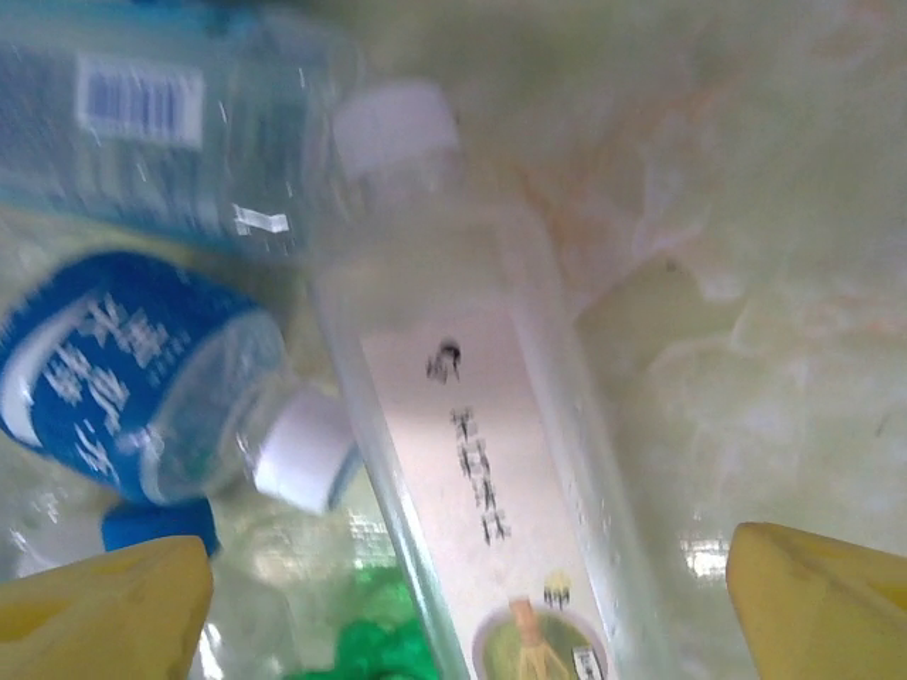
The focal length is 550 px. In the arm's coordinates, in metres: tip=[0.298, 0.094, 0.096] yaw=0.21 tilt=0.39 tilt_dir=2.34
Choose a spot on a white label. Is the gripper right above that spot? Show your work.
White label: pixel (451, 378)
Going straight down, the gripper lands at: (494, 495)
Error right in the picture ≈ -0.009 m
Error up in the picture ≈ 0.026 m
Picture right, in the arm's axes = (cos(yaw), sin(yaw)) = (cos(0.21), sin(0.21)) = (0.978, 0.208)
Picture up, in the arm's axes = (-sin(yaw), cos(yaw)) = (-0.208, 0.978)
Move = error right × picture right + error up × picture up = -0.009 × (0.978, 0.208) + 0.026 × (-0.208, 0.978) = (-0.014, 0.024) m
Goal = tip + move = (0.298, 0.094) + (-0.014, 0.024) = (0.284, 0.118) m
Distance to move = √((-0.014)² + 0.024²) = 0.028 m
Lined up (within 0.02 m)? 0.028 ≥ 0.02, so no
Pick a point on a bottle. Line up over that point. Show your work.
Bottle: pixel (479, 428)
Going straight down, the gripper lands at: (494, 495)
Error right in the picture ≈ -0.003 m
Error up in the picture ≈ 0.015 m
Picture right, in the arm's axes = (cos(yaw), sin(yaw)) = (cos(0.21), sin(0.21)) = (0.978, 0.208)
Picture up, in the arm's axes = (-sin(yaw), cos(yaw)) = (-0.208, 0.978)
Move = error right × picture right + error up × picture up = -0.003 × (0.978, 0.208) + 0.015 × (-0.208, 0.978) = (-0.006, 0.014) m
Goal = tip + move = (0.298, 0.094) + (-0.006, 0.014) = (0.292, 0.108) m
Distance to move = √((-0.006)² + 0.014²) = 0.015 m
Lined up already (within 0.02 m)? 0.015 < 0.02, so yes
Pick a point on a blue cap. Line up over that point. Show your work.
Blue cap: pixel (131, 524)
Going straight down, the gripper lands at: (494, 495)
Error right in the picture ≈ -0.113 m
Error up in the picture ≈ -0.023 m
Picture right, in the arm's axes = (cos(yaw), sin(yaw)) = (cos(0.21), sin(0.21)) = (0.978, 0.208)
Picture up, in the arm's axes = (-sin(yaw), cos(yaw)) = (-0.208, 0.978)
Move = error right × picture right + error up × picture up = -0.113 × (0.978, 0.208) + (-0.023) × (-0.208, 0.978) = (-0.106, -0.046) m
Goal = tip + move = (0.298, 0.094) + (-0.106, -0.046) = (0.192, 0.048) m
Distance to move = √((-0.106)² + (-0.046)²) = 0.116 m
Lined up already (within 0.02 m)? 0.116 ≥ 0.02, so no
